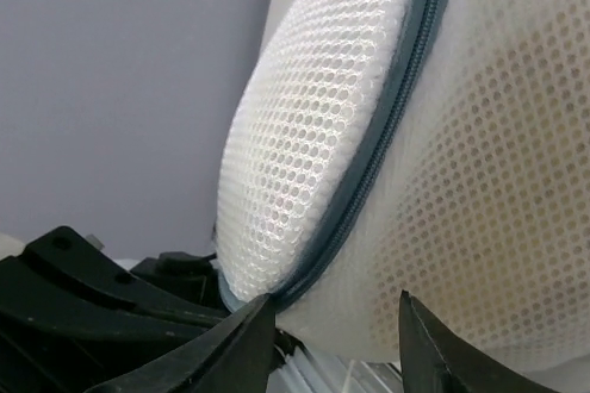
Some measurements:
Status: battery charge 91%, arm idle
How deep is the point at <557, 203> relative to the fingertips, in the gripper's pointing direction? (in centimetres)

Approximately 1.9 cm.

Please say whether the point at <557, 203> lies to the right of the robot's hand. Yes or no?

Yes.

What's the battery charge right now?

91%

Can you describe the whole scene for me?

A white mesh fabric item with a dark blue-grey strip running along it, possibly a zipper or trim, fills much of the view. Black gripper parts reach in from the bottom and left edges. Behind them is a plain greyish surface.

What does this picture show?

It shows a close-up of a white mesh fabric item with a dark blue-grey strip, next to the black parts of a gripper.

